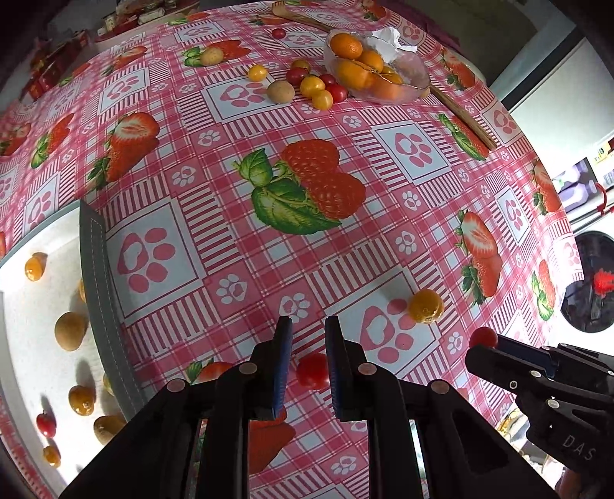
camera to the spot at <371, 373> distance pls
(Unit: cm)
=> 7.4
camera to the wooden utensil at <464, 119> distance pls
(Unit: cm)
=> 24.0
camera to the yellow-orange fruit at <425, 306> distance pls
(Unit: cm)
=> 14.4
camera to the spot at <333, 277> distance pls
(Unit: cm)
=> 15.5
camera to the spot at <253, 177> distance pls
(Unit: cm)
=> 16.2
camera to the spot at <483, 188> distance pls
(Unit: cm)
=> 21.6
